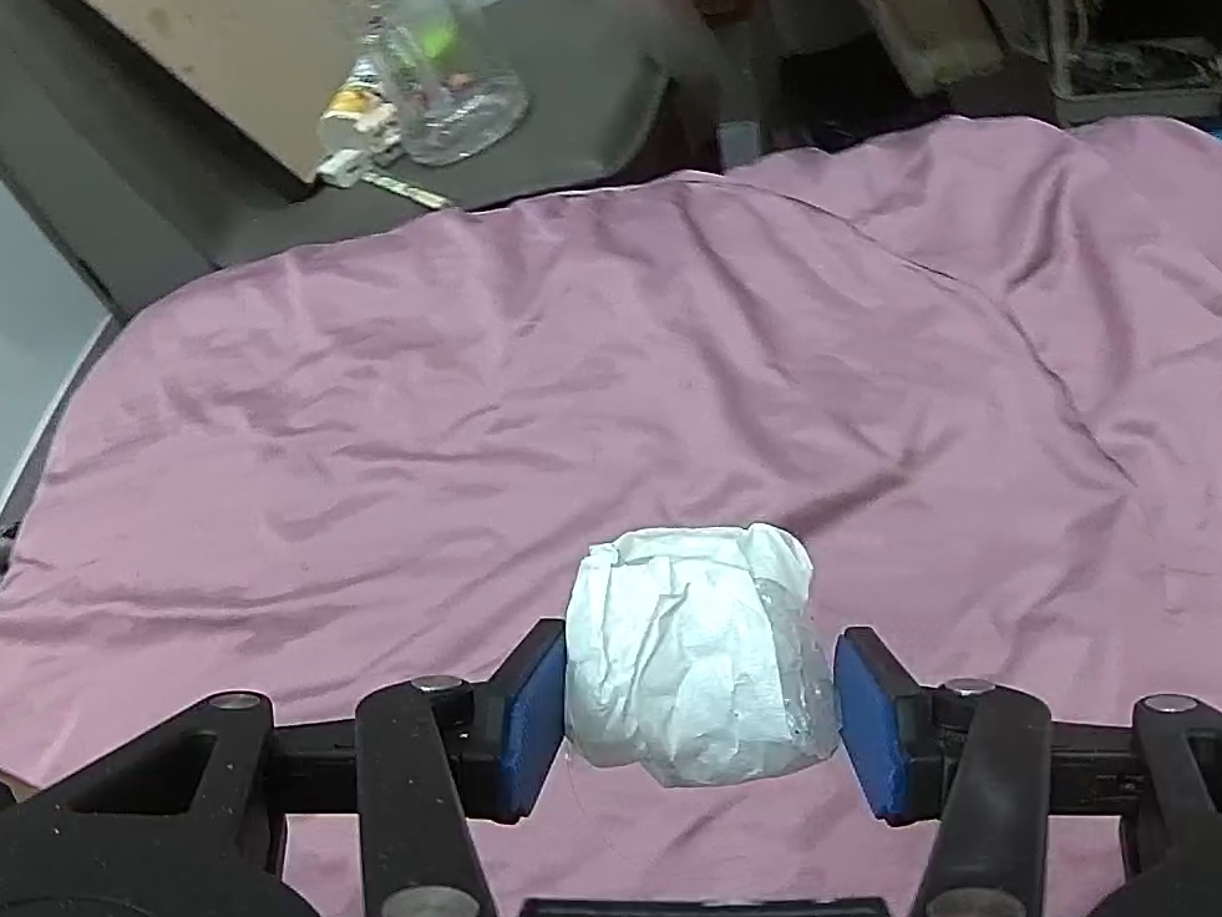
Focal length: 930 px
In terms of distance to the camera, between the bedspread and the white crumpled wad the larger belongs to the bedspread.
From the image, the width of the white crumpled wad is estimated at 4 cm.
